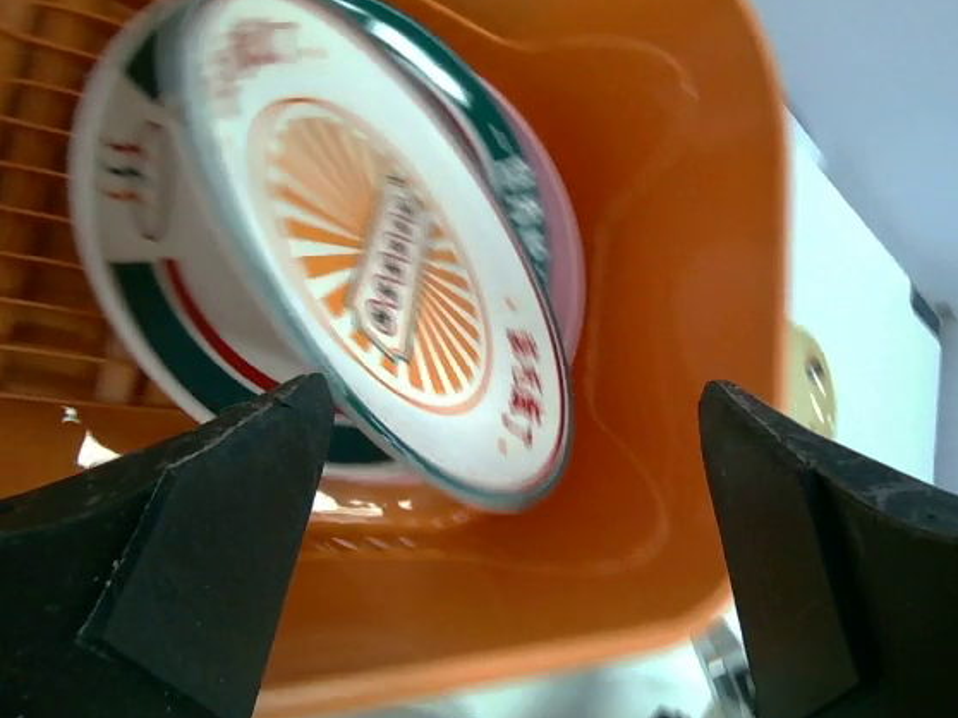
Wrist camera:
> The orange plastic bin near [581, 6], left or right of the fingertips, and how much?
Right: 2.5 centimeters.
